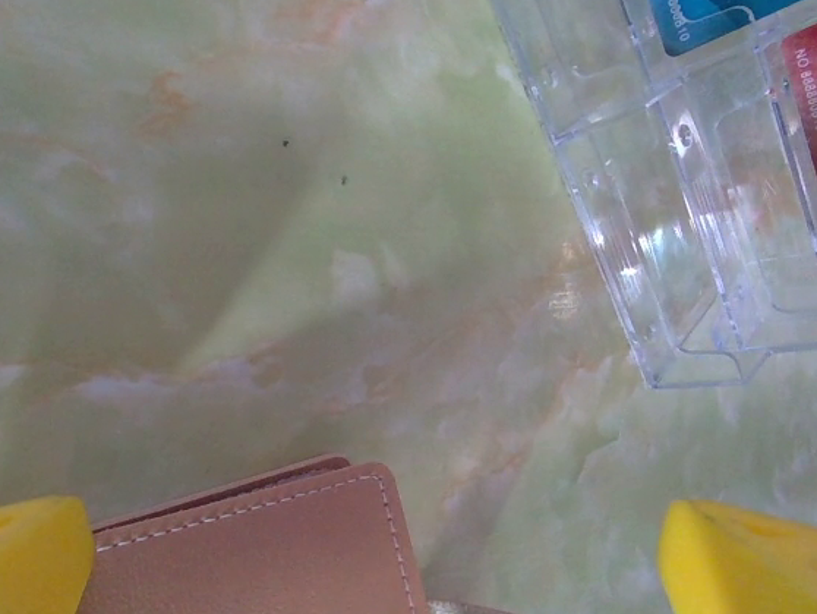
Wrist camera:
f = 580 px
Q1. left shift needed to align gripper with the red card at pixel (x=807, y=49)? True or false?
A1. false

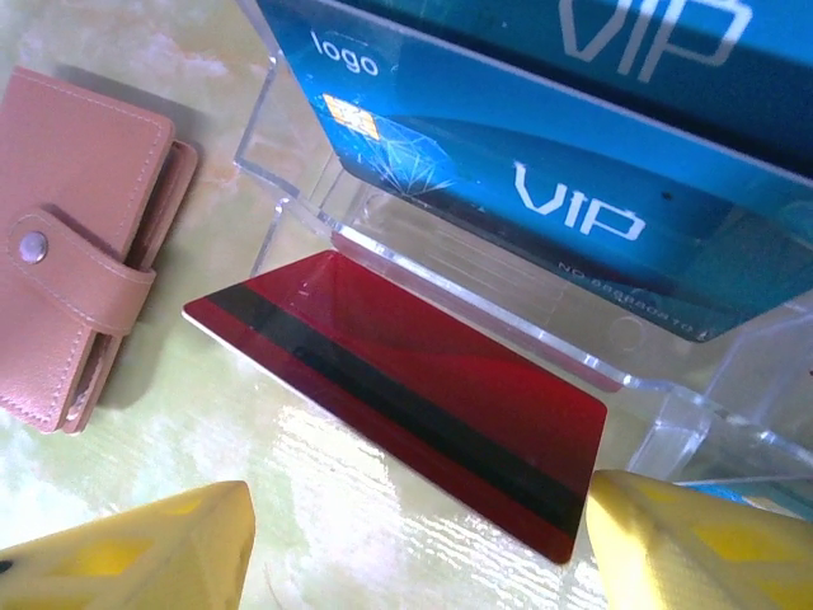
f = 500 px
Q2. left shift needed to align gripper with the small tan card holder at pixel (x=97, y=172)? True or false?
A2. true

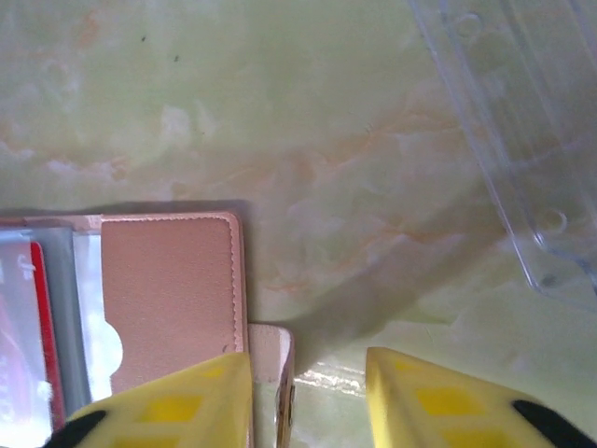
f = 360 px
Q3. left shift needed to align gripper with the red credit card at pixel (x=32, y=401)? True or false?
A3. true

